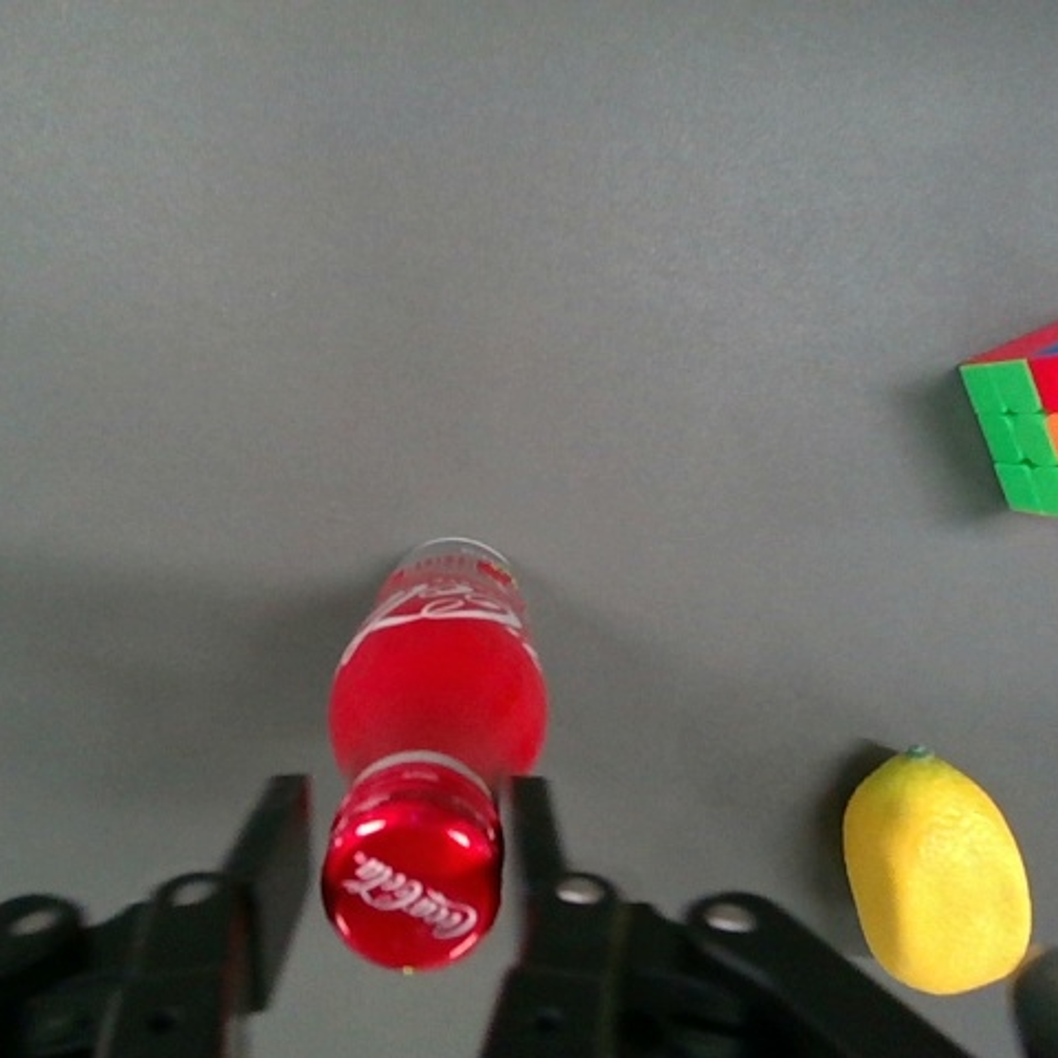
**Using clock directions with 12 straight ahead, is the lemon nearer 3 o'clock or 9 o'clock for someone behind the camera facing the same way?**
3 o'clock.

**With only leftward moves allowed in the camera's view, which of the lemon or the bottle near (437, 706) should be moved to close the gap between them?**
The lemon.

**If the gripper ignored the item closer to the image's bottom edge, which of the lemon or the bottle near (437, 706) would it pick?**
The bottle.

**If a horizontal line sweeps down the photo from its top edge, which would it touch first, the lemon or the bottle near (437, 706)?**
The bottle.

